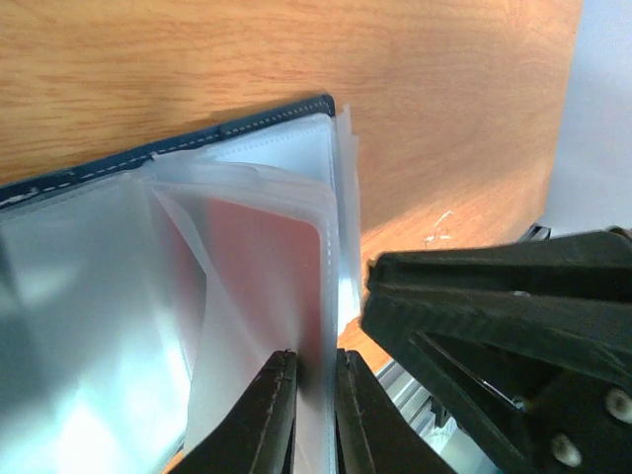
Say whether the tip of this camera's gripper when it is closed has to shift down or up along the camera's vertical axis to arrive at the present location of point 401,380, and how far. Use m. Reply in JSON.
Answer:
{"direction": "down", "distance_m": 0.073}

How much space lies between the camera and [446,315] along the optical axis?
99 mm

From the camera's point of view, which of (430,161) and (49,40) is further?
(430,161)

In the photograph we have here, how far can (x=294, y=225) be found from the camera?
84mm

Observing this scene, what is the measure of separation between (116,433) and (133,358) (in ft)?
0.080

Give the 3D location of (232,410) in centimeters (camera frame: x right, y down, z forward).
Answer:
(-1.3, 2.9, 6.4)

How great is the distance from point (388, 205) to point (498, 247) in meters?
0.098

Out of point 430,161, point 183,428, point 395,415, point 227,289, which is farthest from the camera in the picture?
point 430,161

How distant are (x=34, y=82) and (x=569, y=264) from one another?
0.146 metres

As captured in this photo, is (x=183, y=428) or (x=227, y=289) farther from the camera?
(x=183, y=428)

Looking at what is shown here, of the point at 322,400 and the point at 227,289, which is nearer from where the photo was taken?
the point at 322,400

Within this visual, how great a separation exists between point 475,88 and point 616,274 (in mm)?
203

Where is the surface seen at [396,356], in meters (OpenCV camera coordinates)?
(0.024, 0.035, 0.110)

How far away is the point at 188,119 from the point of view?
116 mm

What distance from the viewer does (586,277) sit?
112 mm

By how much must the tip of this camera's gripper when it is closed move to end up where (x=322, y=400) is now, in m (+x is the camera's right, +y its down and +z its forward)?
(0.001, 0.003, -0.009)

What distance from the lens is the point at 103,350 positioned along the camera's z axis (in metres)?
0.108

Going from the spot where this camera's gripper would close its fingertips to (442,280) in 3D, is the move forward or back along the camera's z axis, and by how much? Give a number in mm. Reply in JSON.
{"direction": "forward", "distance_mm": 25}

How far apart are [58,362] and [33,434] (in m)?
0.020

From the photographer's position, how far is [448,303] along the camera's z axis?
0.100m

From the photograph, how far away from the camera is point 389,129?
0.200 metres

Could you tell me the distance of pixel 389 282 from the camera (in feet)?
0.401

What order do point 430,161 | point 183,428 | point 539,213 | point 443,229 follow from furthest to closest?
point 539,213 → point 443,229 → point 430,161 → point 183,428

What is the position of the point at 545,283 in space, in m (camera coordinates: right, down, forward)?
(0.070, 0.015, 0.115)

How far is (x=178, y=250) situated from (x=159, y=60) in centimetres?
5.3

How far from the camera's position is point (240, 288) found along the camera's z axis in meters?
0.104

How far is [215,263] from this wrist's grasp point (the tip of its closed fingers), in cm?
4.0
